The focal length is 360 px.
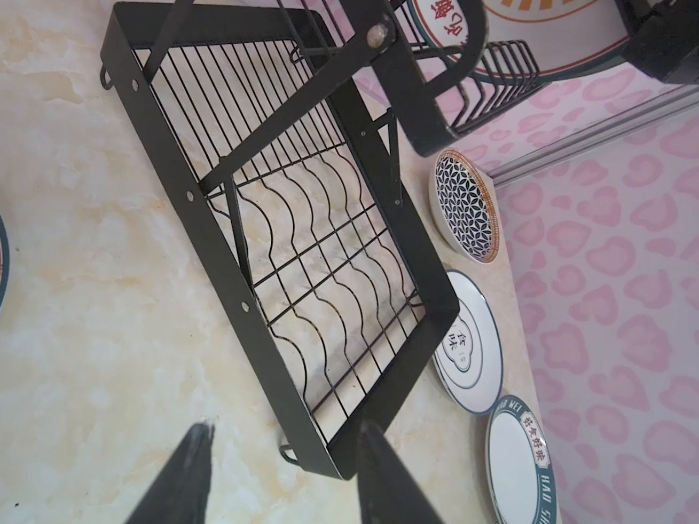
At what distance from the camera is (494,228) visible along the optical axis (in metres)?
0.745

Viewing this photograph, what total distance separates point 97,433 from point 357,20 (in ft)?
0.966

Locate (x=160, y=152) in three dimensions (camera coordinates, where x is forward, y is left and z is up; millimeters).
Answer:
(269, 156, 85)

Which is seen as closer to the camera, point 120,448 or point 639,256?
point 120,448

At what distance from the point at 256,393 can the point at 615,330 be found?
0.709 meters

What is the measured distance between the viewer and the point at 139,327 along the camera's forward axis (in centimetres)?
27.0

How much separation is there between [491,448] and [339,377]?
1.025 feet

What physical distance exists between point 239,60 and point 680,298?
2.605 ft

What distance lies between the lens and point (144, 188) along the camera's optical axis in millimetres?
296

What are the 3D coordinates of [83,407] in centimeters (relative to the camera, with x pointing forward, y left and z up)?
(23.2, 19.1, -9.8)

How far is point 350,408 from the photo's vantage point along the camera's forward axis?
0.415 meters

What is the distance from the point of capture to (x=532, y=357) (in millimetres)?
845

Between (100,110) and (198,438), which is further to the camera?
(100,110)

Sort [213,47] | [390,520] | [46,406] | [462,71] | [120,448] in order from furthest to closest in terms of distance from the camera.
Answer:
[213,47], [120,448], [46,406], [462,71], [390,520]

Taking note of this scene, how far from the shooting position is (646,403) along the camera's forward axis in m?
0.725

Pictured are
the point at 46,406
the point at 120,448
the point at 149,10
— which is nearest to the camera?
the point at 46,406

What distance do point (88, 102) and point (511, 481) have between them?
2.373ft

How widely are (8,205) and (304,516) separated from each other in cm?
35.2

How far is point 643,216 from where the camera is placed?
767 mm

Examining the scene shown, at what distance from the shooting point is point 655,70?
0.211m

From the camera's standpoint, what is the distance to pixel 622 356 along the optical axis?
75.5 cm

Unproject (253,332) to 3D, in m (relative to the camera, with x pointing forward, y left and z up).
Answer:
(0.294, 0.082, -0.055)
